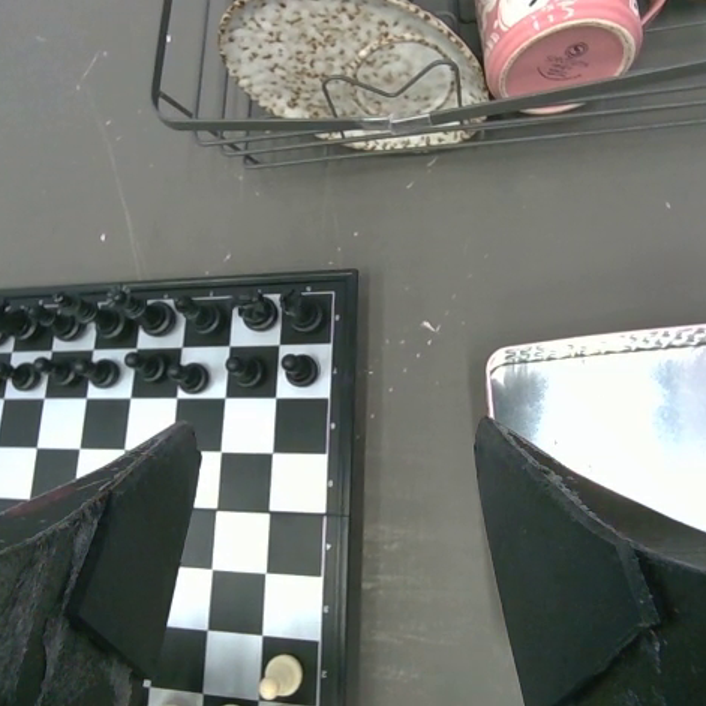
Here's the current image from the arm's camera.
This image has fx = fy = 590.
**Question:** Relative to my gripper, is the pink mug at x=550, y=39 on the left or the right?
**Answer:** Confirmed: right.

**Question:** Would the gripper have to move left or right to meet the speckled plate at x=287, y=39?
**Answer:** Left.

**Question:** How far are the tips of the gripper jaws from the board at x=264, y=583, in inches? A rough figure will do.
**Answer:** It's 10 in.

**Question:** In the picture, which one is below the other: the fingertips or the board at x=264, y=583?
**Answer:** In the picture, the board at x=264, y=583 is below the fingertips.

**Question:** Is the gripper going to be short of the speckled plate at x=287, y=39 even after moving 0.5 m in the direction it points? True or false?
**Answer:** false

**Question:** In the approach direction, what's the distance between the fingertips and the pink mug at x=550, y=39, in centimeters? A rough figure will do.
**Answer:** The pink mug at x=550, y=39 is 25 cm ahead.

